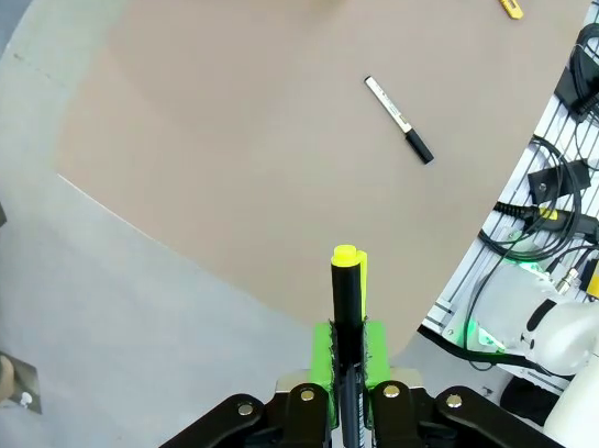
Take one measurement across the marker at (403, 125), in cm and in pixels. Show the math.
True size ≈ 13.6 cm
Opposite edges: (367, 77), (429, 161)
Size in pixels = √((429 − 367)² + (161 − 77)²) = 104 px
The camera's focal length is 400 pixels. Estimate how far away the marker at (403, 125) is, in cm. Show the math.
Distance from the camera = focal length × true size ÷ size in pixels = 400 × 13.6 ÷ 104 = 52.3 cm
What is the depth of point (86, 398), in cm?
142.8
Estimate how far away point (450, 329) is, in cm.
70.6
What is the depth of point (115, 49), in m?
0.45
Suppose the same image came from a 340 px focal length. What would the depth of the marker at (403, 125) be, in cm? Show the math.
Distance from the camera = focal length × true size ÷ size in pixels = 340 × 13.6 ÷ 104 = 44.5 cm
